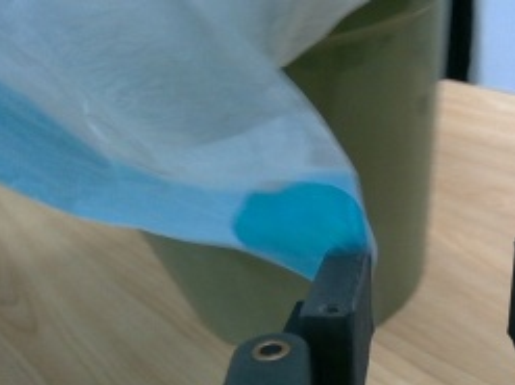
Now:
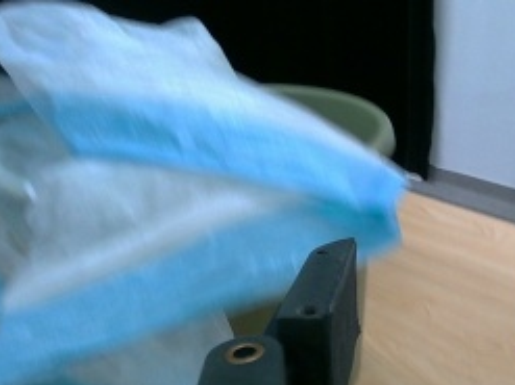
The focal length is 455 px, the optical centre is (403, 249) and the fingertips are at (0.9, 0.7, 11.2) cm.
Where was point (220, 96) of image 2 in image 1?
out of view
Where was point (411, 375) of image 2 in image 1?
[487, 268]
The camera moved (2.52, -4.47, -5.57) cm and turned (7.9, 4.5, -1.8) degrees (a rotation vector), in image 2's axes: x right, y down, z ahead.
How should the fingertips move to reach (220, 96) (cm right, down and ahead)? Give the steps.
In image 1: out of view, so can't triangulate
Estimated depth ~ 16.5 cm
Right of the camera = (x - centre x) * depth / focal length = (220 - 403) * 16.5 / 455 = -6.6 cm
Down from the camera = (y - centre y) * depth / focal length = (96 - 249) * 16.5 / 455 = -5.5 cm
From the fingertips = (right, down, depth) - fingertips = (-6.6, -5.5, 16.5) - (0.9, 0.7, 11.2) = (-7.5, -6.2, 5.3) cm
Between the fingers? no
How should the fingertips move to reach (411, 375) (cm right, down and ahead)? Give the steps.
In image 1: (487, 268)
Lens distortion: small
With the camera's turn undone = (487, 268) rotated by (-7.9, -4.5, 1.8) degrees = (450, 333)
Parallax in y = 333 - 375 = -42 px
Pixels from centre = 333 - 249 = 84 px
Depth = (focal length * move down - pixels from centre * move ahead) / parallax = (455 * (-4.47) - 84 * (-5.57)) / (-42) = (-2033.85 - (-467.88)) / (-42) = -1565.97 / (-42) = 37.3 cm
Right of the camera = (x - centre x) * depth / focal length = (411 - 403) * 37.3 / 455 = 0.7 cm
Down from the camera = (y - centre y) * depth / focal length = (375 - 249) * 37.3 / 455 = 10.3 cm
From the fingertips = (right, down, depth) - fingertips = (0.7, 10.3, 37.3) - (0.9, 0.7, 11.2) = (-0.2, 9.6, 26.1) cm
Between the fingers? no
